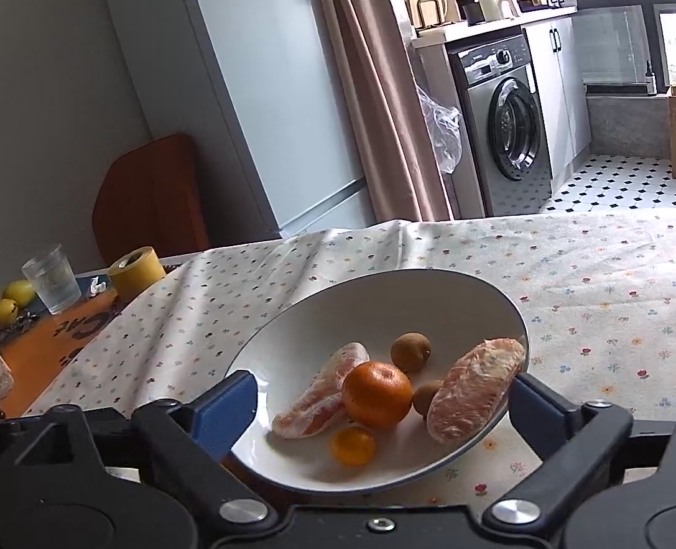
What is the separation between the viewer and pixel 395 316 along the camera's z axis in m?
0.360

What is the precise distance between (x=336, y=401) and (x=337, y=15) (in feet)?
3.766

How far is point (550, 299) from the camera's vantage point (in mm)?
340

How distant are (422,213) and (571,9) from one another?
1724mm

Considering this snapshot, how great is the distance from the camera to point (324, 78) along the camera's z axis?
1.177 meters

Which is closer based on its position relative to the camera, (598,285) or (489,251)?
(598,285)

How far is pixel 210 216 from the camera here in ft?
4.294

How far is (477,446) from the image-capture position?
0.248 m

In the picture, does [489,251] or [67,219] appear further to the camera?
[67,219]

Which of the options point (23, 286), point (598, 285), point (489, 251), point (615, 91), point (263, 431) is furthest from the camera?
point (615, 91)

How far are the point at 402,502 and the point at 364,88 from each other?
1.171 m

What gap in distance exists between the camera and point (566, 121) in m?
2.144

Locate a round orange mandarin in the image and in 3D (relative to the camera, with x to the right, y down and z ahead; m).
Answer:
(377, 395), at (0.023, 0.070, 0.264)

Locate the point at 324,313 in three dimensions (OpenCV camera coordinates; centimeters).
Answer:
(-1.1, 3.2, 37.6)

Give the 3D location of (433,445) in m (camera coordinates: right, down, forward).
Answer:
(0.053, 0.098, 0.249)

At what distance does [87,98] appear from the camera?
122.9cm

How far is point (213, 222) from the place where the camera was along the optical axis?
1.308m

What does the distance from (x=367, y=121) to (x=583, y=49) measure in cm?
193.4
